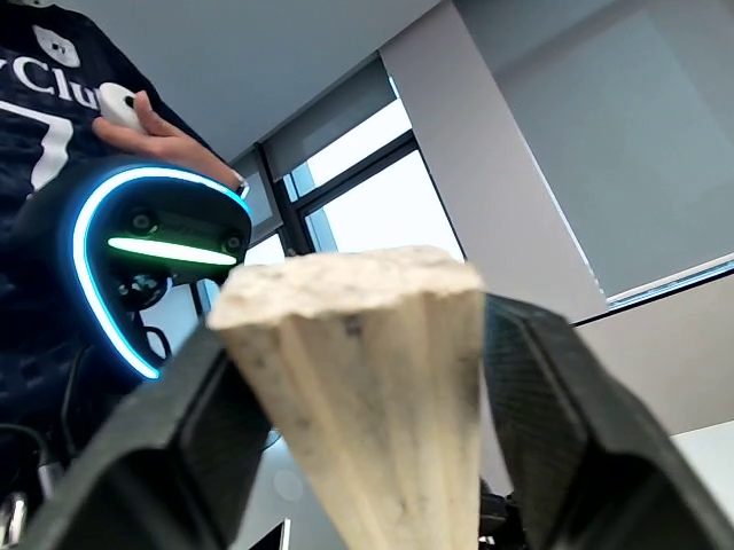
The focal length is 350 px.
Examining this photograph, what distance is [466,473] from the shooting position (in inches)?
3.40

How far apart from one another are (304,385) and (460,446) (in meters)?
0.041

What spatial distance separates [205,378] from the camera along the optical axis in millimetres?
58

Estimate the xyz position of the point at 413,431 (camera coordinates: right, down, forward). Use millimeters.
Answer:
(9, 30, 76)

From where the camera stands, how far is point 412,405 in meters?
0.073

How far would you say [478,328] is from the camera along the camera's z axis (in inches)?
2.72

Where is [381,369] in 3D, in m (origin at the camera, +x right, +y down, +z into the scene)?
(0.002, 0.015, 0.068)

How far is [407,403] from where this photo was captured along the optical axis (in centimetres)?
7.2

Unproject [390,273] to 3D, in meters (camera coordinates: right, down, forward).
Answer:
(0.004, -0.004, 0.066)

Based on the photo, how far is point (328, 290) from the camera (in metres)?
0.063

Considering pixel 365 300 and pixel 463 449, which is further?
pixel 463 449

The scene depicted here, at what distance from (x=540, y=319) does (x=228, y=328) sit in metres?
0.059

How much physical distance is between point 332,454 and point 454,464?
0.030 m

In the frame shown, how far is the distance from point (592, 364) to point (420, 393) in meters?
0.031

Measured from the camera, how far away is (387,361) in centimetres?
6.7

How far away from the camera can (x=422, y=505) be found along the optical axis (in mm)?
87

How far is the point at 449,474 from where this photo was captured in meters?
0.084

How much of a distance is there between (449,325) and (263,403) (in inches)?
1.57

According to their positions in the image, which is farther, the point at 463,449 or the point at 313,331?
the point at 463,449
